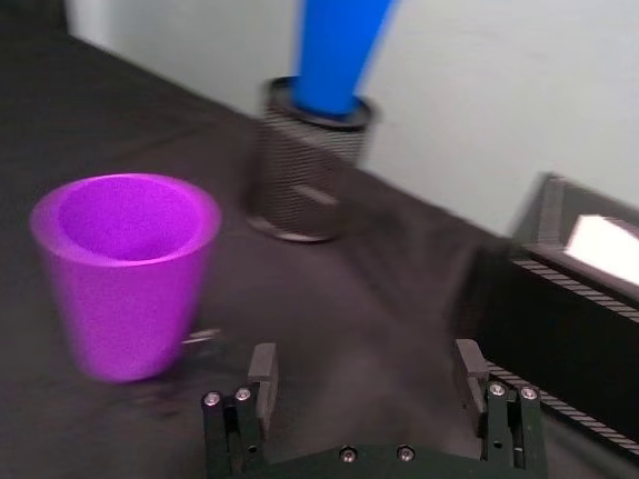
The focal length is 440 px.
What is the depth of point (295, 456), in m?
0.202
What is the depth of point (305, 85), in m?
0.292
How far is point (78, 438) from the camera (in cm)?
18.3
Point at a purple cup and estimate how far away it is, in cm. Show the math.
Position in the image: (126, 239)
Edge pixels: (110, 176), (173, 360)
Span in the image = sqrt((173 - 110)**2 + (360 - 176)**2) = 194 px
Real span ~ 9.4 cm
Depth = focal length * real span / span in the image = 440 * 9.4 / 194 = 21.3 cm
